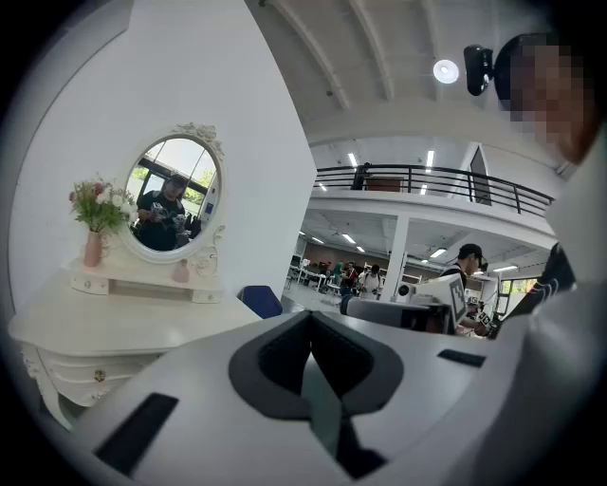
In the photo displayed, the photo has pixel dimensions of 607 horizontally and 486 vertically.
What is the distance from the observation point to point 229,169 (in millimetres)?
699

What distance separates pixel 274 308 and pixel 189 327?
747mm

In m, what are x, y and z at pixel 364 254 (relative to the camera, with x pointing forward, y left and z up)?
(5.777, -2.529, -0.525)

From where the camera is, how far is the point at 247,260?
93.3 cm

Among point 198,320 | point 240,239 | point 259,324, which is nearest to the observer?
point 259,324

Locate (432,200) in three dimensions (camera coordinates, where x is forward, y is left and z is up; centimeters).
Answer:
(220.1, -252.1, 82.3)

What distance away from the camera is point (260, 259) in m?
1.04

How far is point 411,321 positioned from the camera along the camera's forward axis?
106 mm

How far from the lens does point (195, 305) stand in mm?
548

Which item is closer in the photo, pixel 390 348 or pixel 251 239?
pixel 390 348

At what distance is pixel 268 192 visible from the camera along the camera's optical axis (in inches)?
38.77

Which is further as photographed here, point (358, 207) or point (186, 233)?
point (358, 207)

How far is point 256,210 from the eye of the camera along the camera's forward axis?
928 mm

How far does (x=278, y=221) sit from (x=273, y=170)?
1.300ft

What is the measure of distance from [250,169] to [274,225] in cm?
44.8

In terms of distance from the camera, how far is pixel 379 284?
304.4 cm

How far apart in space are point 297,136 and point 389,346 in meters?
1.48

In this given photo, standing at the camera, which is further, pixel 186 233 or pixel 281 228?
pixel 281 228

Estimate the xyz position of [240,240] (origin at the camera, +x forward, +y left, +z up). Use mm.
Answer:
(862, 409, 12)

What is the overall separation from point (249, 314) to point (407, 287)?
0.73 meters

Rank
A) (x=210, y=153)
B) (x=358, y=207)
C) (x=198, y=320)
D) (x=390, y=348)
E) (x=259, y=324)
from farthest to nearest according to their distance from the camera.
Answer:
(x=358, y=207) → (x=210, y=153) → (x=198, y=320) → (x=259, y=324) → (x=390, y=348)

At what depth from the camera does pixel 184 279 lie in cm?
54.5

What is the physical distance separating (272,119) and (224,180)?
0.64 m
